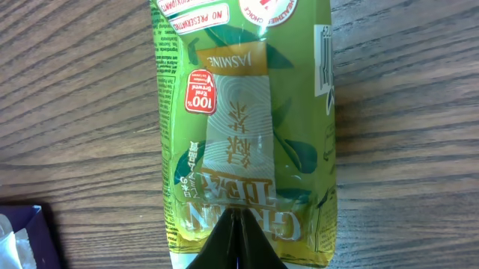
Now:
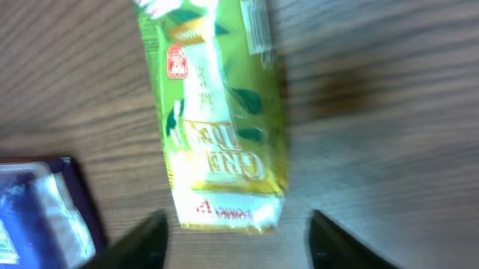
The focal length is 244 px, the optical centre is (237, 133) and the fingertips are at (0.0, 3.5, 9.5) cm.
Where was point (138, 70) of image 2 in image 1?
[146, 105]
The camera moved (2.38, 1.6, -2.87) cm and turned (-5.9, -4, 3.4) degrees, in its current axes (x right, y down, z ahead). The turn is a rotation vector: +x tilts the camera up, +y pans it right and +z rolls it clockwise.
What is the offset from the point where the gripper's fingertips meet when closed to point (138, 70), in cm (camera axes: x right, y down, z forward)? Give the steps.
Match in image 1: (146, 105)
Lens distortion: small
Corrected for the turn = (146, 105) rotated by (5.9, 4, -3.4) degrees = (161, 85)
Shift in x = 161 - 138 = 23 px
Pixels from centre = 161 - 237 = -76 px
Depth = (focal length × move right - pixels from centre × move ahead) / shift = (244 × 2.38 - (-76) × (-2.87)) / 23 = (580.72 - 218.12) / 23 = 362.6 / 23 = 15.8 cm
Right of the camera = (x - centre x) × depth / focal length = (138 - 237) × 15.8 / 244 = -6.4 cm
Down from the camera = (y - centre y) × depth / focal length = (70 - 133) × 15.8 / 244 = -4.1 cm
From the fingertips = (right, down, depth) - fingertips = (-6.4, -4.1, 15.8) - (0.0, 3.5, 9.5) = (-6.4, -7.6, 6.3) cm
Between the fingers? no
